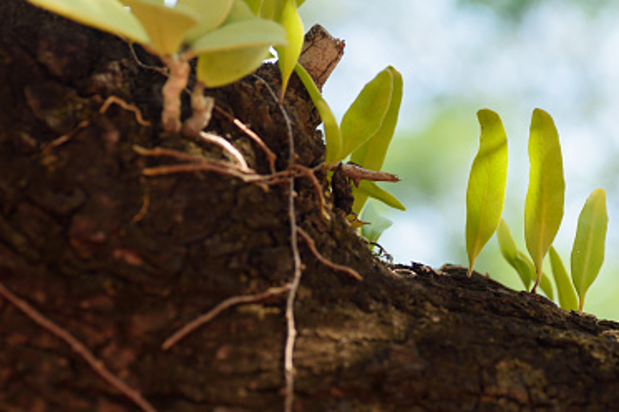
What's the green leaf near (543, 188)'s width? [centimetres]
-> 1.1 centimetres.
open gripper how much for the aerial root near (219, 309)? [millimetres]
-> 2 millimetres.
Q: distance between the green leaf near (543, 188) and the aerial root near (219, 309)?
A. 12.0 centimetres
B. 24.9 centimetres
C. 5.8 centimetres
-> A
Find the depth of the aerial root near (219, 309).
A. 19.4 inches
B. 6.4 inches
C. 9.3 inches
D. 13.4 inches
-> C
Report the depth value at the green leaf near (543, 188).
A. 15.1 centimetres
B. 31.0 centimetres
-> B
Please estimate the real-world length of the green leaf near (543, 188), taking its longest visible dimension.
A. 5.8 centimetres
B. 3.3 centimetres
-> A
